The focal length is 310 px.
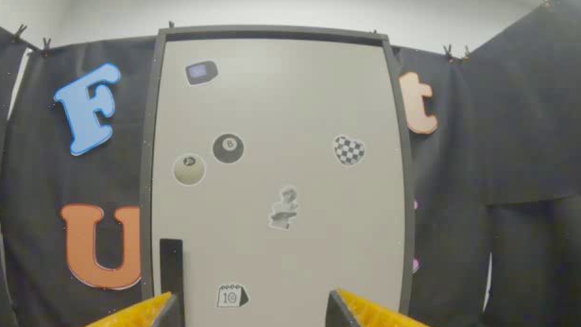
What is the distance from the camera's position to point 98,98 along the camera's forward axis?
1.01 meters

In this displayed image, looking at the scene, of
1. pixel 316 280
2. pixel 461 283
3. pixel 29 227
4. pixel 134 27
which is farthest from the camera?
pixel 134 27

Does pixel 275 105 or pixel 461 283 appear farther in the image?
pixel 461 283

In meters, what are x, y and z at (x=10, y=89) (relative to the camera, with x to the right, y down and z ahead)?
(-1.070, -0.371, 0.809)

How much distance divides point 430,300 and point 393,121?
41.28 inches

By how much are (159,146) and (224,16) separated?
1.52 m

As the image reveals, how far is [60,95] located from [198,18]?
963 mm

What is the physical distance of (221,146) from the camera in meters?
0.41

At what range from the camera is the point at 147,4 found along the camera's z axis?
158.1 centimetres

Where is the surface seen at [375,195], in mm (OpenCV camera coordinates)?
(121, 49, 425)

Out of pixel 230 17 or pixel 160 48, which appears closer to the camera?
pixel 160 48

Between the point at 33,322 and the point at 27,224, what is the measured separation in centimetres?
47.8

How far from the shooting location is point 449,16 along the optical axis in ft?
5.50

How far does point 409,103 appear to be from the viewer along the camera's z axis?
1.23 m

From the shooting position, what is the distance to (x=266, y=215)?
401mm

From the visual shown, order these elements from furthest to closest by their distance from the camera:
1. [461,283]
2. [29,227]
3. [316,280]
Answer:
1. [461,283]
2. [29,227]
3. [316,280]

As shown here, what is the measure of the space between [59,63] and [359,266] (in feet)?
4.63

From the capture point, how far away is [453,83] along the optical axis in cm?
122.6

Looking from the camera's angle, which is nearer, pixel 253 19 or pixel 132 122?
pixel 132 122

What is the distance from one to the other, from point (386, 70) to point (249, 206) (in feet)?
1.08

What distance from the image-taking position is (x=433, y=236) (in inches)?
44.88

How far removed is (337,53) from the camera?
1.541 feet

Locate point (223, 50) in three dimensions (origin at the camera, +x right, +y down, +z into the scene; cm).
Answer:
(-9.9, -20.4, 44.7)
